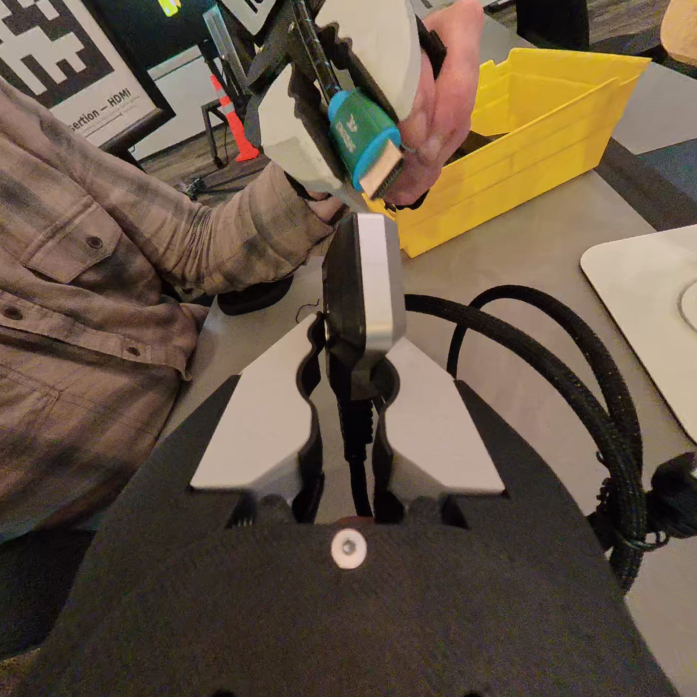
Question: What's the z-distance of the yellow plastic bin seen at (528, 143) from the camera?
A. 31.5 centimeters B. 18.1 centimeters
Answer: A

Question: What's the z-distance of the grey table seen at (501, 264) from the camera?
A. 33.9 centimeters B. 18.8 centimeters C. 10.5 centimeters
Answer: A

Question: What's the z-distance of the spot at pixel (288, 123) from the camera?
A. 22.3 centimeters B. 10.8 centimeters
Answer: B

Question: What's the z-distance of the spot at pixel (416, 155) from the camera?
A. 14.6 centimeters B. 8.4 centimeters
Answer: A

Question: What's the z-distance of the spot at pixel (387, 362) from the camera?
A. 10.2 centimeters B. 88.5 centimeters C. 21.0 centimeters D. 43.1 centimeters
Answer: A

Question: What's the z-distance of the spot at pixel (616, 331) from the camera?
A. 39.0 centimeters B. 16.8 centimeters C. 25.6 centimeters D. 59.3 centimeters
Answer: C

